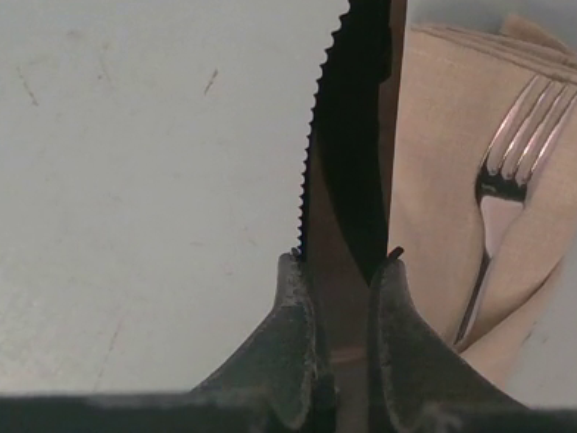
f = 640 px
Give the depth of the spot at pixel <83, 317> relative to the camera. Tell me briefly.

It's roughly 27.4 cm from the lens.

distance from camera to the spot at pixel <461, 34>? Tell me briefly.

24.1 cm from the camera.

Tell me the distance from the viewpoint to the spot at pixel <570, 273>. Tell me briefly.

Approximately 29.1 cm.

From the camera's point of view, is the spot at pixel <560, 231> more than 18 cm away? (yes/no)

yes

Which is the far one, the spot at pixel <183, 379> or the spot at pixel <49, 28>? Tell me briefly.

It's the spot at pixel <183, 379>.

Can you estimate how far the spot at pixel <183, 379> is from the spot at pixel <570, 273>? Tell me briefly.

About 18.5 cm apart.

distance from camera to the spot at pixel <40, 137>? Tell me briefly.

Estimated at 25.0 cm.

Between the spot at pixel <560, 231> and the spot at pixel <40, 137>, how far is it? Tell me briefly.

I'd say 21.4 cm.

